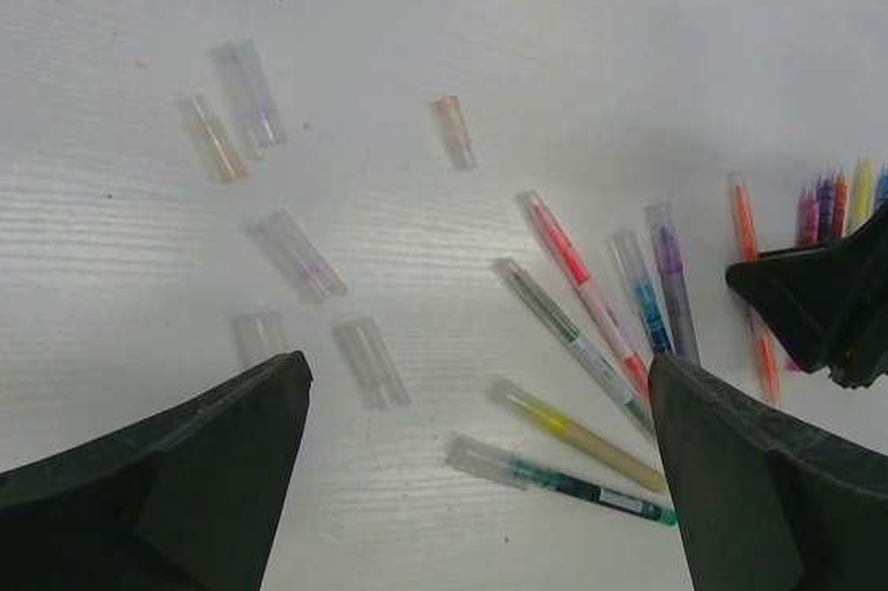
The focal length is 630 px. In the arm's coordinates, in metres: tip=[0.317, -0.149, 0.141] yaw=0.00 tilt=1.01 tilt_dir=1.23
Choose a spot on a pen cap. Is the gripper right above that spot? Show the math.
Pen cap: pixel (358, 335)
Spot straight below the gripper: (346, 347)
Offset right in the picture ≈ 0.005 m
Offset up in the picture ≈ 0.005 m
Picture right, in the arm's axes = (cos(yaw), sin(yaw)) = (cos(0.00), sin(0.00)) = (1.000, 0.000)
Picture up, in the arm's axes = (-sin(yaw), cos(yaw)) = (0.000, 1.000)
Move = offset right · picture right + offset up · picture up = 0.005 · (1.000, 0.000) + 0.005 · (0.000, 1.000) = (0.005, 0.005) m
New position = tip + move = (0.317, -0.149) + (0.005, 0.005) = (0.322, -0.144) m
Distance to move = √(0.005² + 0.005²) = 0.007 m
Lined up (within 0.02 m)? 0.007 < 0.02, so yes
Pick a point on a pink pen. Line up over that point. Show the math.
Pink pen: pixel (542, 220)
Spot straight below the gripper: (346, 347)
Offset right in the picture ≈ 0.094 m
Offset up in the picture ≈ 0.059 m
Picture right, in the arm's axes = (cos(yaw), sin(yaw)) = (cos(0.00), sin(0.00)) = (1.000, 0.000)
Picture up, in the arm's axes = (-sin(yaw), cos(yaw)) = (0.000, 1.000)
Move = offset right · picture right + offset up · picture up = 0.094 · (1.000, 0.000) + 0.059 · (0.000, 1.000) = (0.094, 0.059) m
New position = tip + move = (0.317, -0.149) + (0.094, 0.059) = (0.411, -0.090) m
Distance to move = √(0.094² + 0.059²) = 0.111 m
Lined up before moving (within 0.02 m)? 0.111 ≥ 0.02, so no
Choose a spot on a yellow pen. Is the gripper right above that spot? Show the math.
Yellow pen: pixel (510, 396)
Spot straight below the gripper: (346, 347)
Offset right in the picture ≈ 0.079 m
Offset up in the picture ≈ -0.026 m
Picture right, in the arm's axes = (cos(yaw), sin(yaw)) = (cos(0.00), sin(0.00)) = (1.000, 0.000)
Picture up, in the arm's axes = (-sin(yaw), cos(yaw)) = (0.000, 1.000)
Move = offset right · picture right + offset up · picture up = 0.079 · (1.000, 0.000) + (-0.026) · (0.000, 1.000) = (0.079, -0.026) m
New position = tip + move = (0.317, -0.149) + (0.079, -0.026) = (0.396, -0.175) m
Distance to move = √(0.079² + (-0.026)²) = 0.083 m
Lined up (within 0.02 m)? 0.083 ≥ 0.02, so no
